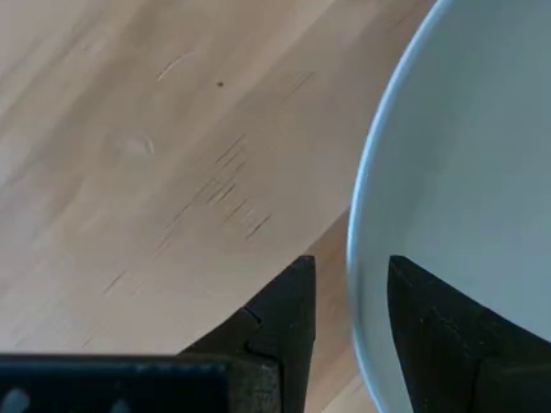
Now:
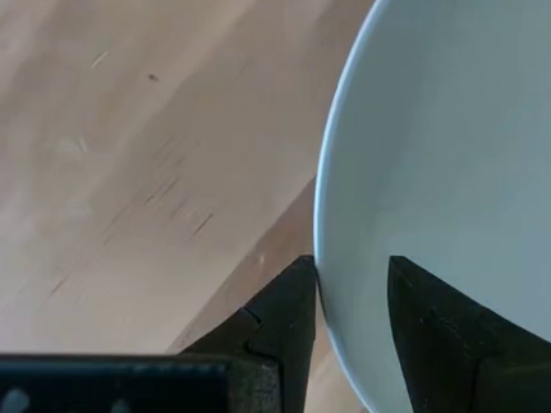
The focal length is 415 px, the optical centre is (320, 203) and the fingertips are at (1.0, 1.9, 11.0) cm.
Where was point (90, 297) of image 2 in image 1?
[143, 294]
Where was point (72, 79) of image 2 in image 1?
[146, 83]
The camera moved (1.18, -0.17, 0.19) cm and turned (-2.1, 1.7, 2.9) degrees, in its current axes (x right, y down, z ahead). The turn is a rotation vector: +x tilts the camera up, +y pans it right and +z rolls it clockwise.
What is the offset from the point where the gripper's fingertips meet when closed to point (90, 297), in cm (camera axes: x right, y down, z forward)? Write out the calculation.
Same point in image 1: (143, 294)
Lens distortion: small
Without the rotation = (143, 294) rotated by (2.1, -1.7, -2.9) degrees = (134, 288)
Disparity in x = 134 - 90 = 44 px
Pixels from centre = 134 - 320 = -186 px
Depth = (focal length * move right - pixels from centre * move ahead) / disparity = (415 * 1.18 - (-186) * 0.19) / 44 = (489.7 - (-35.34)) / 44 = 525.04 / 44 = 11.9 cm
Right of the camera = (x - centre x) * depth / focal length = (90 - 320) * 11.9 / 415 = -6.6 cm
Down from the camera = (y - centre y) * depth / focal length = (297 - 203) * 11.9 / 415 = 2.7 cm
Offset = (right, down, depth) - fingertips = (-6.6, 2.7, 11.9) - (1.0, 1.9, 11.0) = (-7.6, 0.8, 0.9) cm
Would the fingertips close on that exact spot? no
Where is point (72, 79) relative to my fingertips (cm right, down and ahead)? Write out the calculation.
Same point in image 1: (146, 83)
Lens distortion: small
Without the rotation = (146, 83) rotated by (2.1, -1.7, -2.9) degrees = (123, 74)
Disparity in x = 123 - 72 = 51 px
Pixels from centre = 123 - 320 = -197 px
Depth = (focal length * move right - pixels from centre * move ahead) / disparity = (415 * 1.18 - (-197) * 0.19) / 51 = (489.7 - (-37.43)) / 51 = 527.13 / 51 = 10.3 cm
Right of the camera = (x - centre x) * depth / focal length = (72 - 320) * 10.3 / 415 = -6.2 cm
Down from the camera = (y - centre y) * depth / focal length = (79 - 203) * 10.3 / 415 = -3.1 cm
Offset = (right, down, depth) - fingertips = (-6.2, -3.1, 10.3) - (1.0, 1.9, 11.0) = (-7.2, -5.0, -0.7) cm
Would the fingertips close on that exact spot? no
